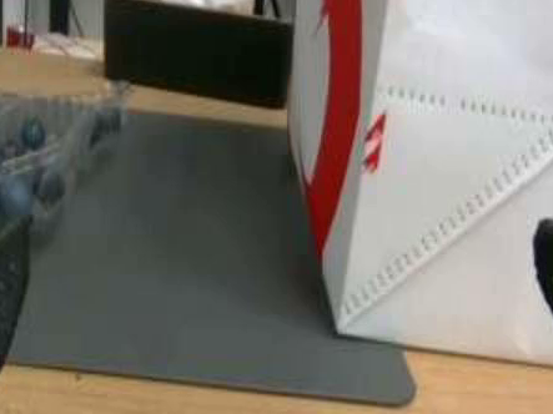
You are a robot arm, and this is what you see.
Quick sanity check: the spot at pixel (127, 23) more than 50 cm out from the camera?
Yes.
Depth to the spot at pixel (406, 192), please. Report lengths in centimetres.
28.6
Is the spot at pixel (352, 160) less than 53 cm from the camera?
Yes.
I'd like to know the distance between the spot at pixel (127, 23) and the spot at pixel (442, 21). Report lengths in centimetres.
51.7
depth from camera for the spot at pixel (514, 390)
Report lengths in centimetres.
28.9
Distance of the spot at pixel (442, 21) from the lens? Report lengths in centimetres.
27.0
